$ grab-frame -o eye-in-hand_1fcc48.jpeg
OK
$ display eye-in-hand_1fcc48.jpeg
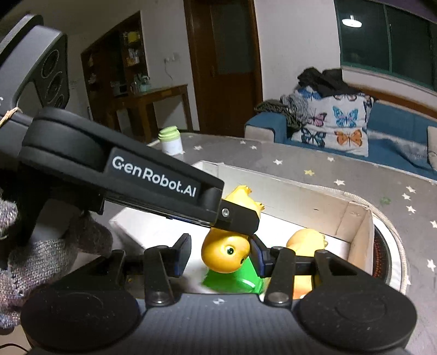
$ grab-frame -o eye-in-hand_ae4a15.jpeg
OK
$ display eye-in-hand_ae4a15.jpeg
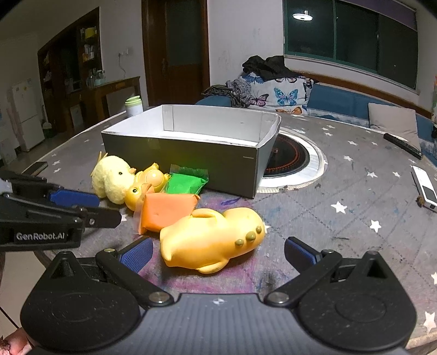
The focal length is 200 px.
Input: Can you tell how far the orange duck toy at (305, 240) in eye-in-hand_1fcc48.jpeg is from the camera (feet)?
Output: 0.7
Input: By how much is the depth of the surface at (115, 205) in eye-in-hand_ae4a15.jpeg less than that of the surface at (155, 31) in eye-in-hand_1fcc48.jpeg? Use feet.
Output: 5.8
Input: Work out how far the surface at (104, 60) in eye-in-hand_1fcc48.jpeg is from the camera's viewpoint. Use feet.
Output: 9.6
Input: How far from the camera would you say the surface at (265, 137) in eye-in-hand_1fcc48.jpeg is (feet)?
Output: 4.0
